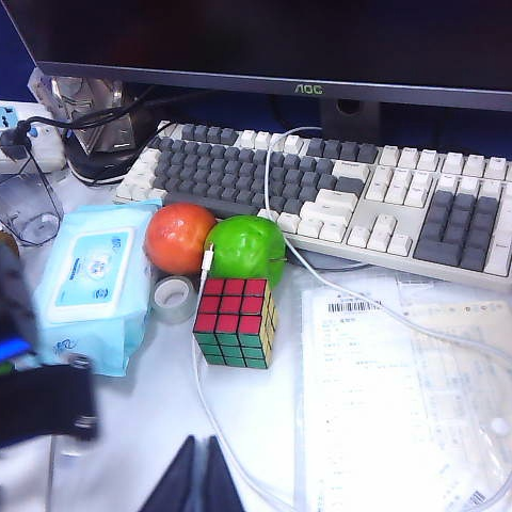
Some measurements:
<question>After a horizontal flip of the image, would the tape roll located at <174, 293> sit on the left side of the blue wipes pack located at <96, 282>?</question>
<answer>yes</answer>
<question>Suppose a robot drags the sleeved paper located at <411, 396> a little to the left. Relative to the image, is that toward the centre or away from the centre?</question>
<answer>toward the centre</answer>
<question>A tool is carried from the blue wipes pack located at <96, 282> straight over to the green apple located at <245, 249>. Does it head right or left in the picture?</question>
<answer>right</answer>
